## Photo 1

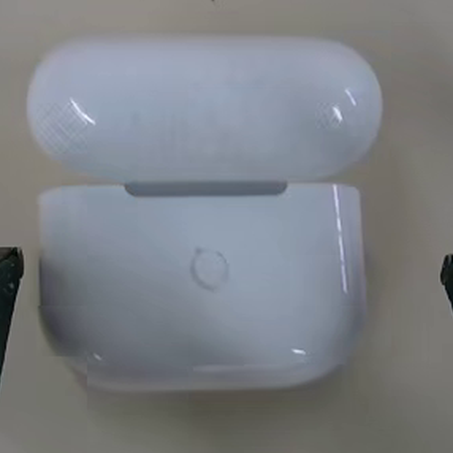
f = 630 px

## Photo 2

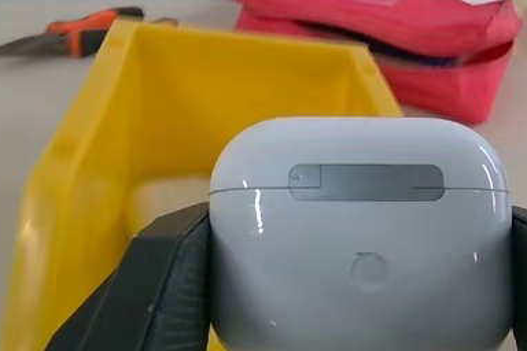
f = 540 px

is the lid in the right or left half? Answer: Right.
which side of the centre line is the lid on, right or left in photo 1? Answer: Left.
